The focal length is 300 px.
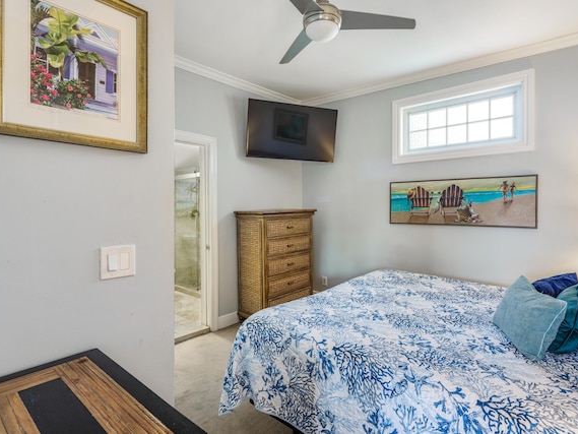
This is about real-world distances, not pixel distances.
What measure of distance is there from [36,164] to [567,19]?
11.2 feet

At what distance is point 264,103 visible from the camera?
3.41 metres

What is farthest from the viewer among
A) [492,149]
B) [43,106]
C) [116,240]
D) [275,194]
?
[275,194]

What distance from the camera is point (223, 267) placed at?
340 cm

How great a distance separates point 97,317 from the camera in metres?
1.08

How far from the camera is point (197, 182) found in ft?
12.8

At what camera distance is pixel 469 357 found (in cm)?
132

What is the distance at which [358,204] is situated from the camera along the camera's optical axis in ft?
12.2

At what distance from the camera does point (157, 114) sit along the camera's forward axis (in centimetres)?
121

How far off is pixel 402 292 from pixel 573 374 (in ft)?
3.89

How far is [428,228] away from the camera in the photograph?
3198 mm

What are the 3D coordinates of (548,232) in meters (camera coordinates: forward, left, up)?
(2.54, -2.27, -0.13)

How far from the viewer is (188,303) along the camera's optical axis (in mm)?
4156

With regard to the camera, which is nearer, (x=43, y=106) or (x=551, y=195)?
(x=43, y=106)

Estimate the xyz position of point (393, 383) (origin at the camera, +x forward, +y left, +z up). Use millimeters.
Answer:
(1213, -432, -685)

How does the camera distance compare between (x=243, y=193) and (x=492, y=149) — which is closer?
(x=492, y=149)

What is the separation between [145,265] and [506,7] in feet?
9.24

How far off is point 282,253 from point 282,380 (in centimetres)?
180

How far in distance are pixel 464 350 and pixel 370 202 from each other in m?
2.38

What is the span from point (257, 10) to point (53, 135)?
183 centimetres

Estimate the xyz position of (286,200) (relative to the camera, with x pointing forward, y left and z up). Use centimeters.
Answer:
(411, 2, 22)

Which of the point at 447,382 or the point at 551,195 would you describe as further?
the point at 551,195

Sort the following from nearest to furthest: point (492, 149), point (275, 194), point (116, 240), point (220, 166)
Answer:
point (116, 240), point (492, 149), point (220, 166), point (275, 194)
